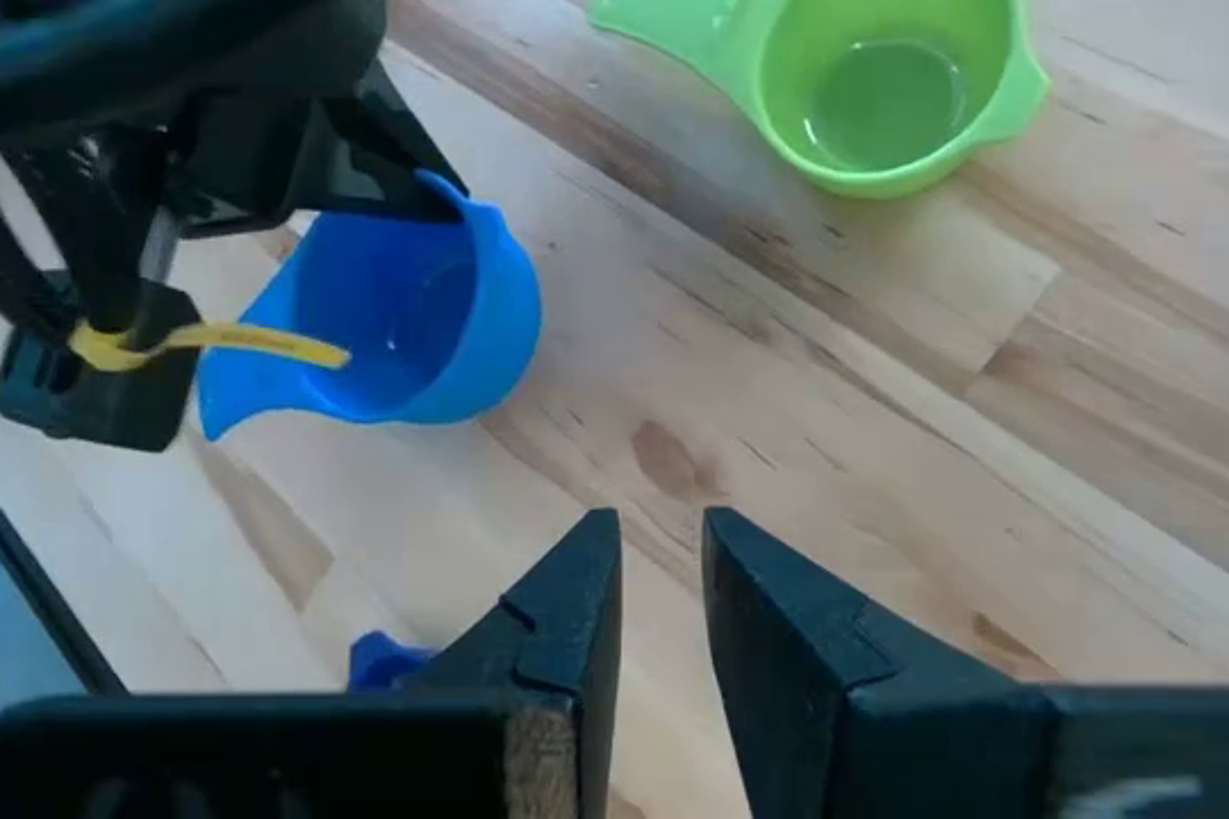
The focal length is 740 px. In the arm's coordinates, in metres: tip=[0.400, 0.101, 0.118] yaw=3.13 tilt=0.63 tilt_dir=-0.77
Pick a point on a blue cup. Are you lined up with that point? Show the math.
Blue cup: at (415, 292)
Spot straight below the gripper: (831, 495)
Error right in the image ≈ -0.135 m
Error up in the image ≈ 0.068 m
Image right, in the arm's axes = (cos(yaw), sin(yaw)) = (cos(3.13), sin(3.13)) = (-1.000, 0.012)
Image up, in the arm's axes = (-sin(yaw), cos(yaw)) = (-0.012, -1.000)
Move = error right * image right + error up * image up = -0.135 * (-1.000, 0.012) + 0.068 * (-0.012, -1.000) = (0.134, -0.070) m
New position = tip + move = (0.400, 0.101) + (0.134, -0.070) = (0.534, 0.031) m
Length of the move = sqrt(0.134^2 + (-0.070)^2) = 0.151 m
Lined up (within 0.02 m)? 0.151 >= 0.02, so no
